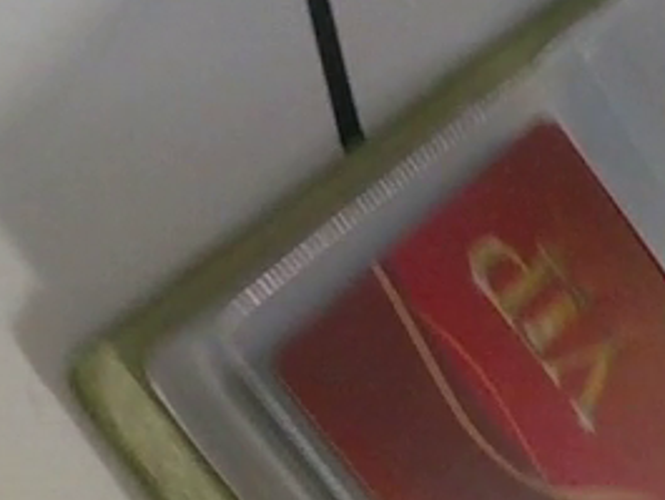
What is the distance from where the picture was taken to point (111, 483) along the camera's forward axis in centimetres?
12.0

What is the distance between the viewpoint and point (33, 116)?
0.122 meters

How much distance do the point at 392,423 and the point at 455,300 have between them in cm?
1.8

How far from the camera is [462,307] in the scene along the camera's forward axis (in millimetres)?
130

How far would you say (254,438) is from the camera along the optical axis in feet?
0.396

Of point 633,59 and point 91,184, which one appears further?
point 633,59

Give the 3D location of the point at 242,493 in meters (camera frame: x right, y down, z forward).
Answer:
(-0.011, 0.030, 0.122)

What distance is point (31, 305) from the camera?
0.391 feet

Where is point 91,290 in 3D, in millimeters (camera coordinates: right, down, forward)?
(-30, 5, 122)

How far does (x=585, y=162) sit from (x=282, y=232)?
0.045 metres

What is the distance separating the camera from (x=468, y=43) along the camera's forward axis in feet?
0.499

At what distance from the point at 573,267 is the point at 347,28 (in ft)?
0.153

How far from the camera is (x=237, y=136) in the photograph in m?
0.134

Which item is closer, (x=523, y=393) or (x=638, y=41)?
(x=523, y=393)

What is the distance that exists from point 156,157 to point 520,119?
0.169ft

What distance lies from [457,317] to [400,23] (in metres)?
0.046

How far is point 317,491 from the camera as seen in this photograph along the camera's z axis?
122mm

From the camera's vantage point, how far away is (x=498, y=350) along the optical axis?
0.429 ft

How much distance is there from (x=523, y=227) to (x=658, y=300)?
0.080 feet

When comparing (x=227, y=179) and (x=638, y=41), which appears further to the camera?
(x=638, y=41)

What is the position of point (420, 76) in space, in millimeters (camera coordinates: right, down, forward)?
(13, -26, 147)
